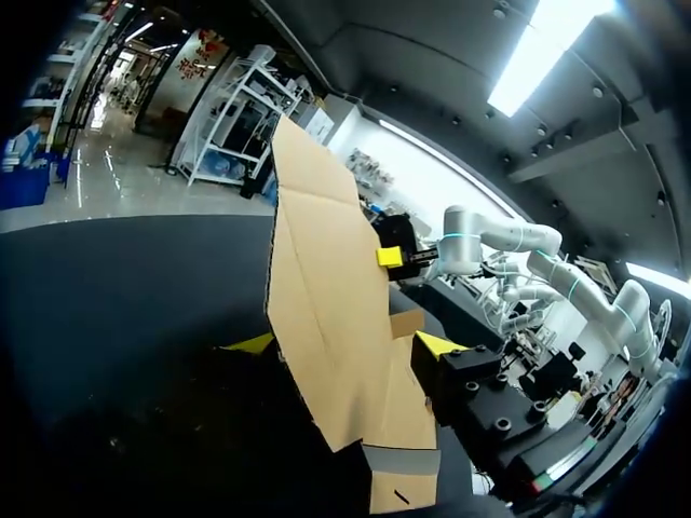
1. Measure pixel (530, 187) to pixel (387, 93), straight line. Use meters.
approx 3.71 m
2. Measure pixel (171, 344) to pixel (252, 310), straight line. Use meters.
approx 0.14 m
3. Measure pixel (175, 205) to pixel (434, 221), straight line. Use meters.
approx 4.59 m
4. Estimate depth: pixel (530, 187). Use meters.
3.53 m, roughly.
5. 0.082 m: is pixel (171, 344) farther than that from the camera? Yes or no?
yes
